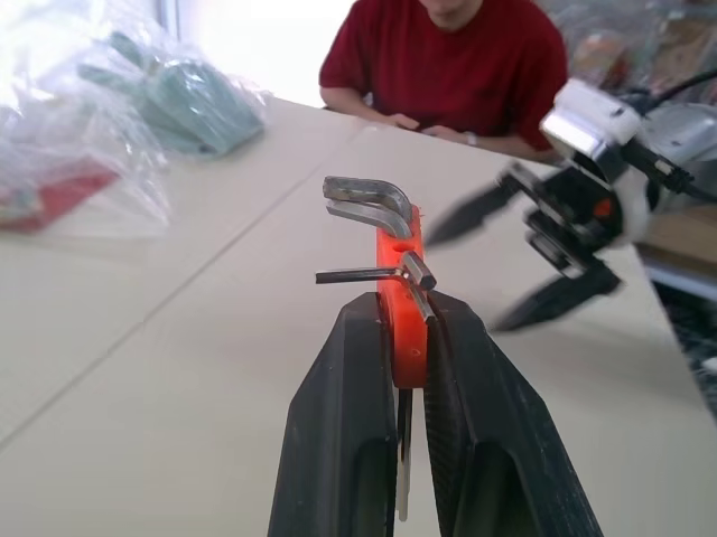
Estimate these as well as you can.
Operator: I want to know how far the holder at (400, 302) is from the camera.
Robot: Approx. 3.2 inches.
Operator: please estimate depth for the surface at (160, 145)
Robot: Approx. 20.2 inches.
Operator: What depth would a depth sensor at the camera report for the surface at (71, 111)?
Robot: Approx. 15.6 inches.
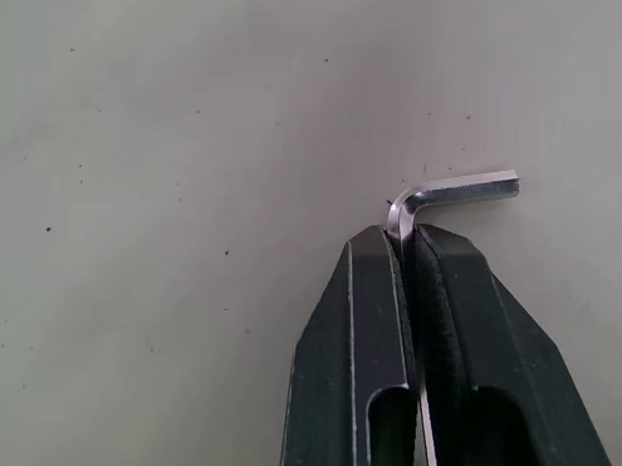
Operator: I want to know how far the loose hex key at (463, 190) is from the camera.
Robot: Approx. 4.0 inches.
Operator: please estimate depth for the surface at (9, 153)
Robot: Approx. 4.4 inches.
Operator: What depth would a depth sensor at the camera report for the surface at (456, 138)?
Robot: Approx. 4.2 inches.
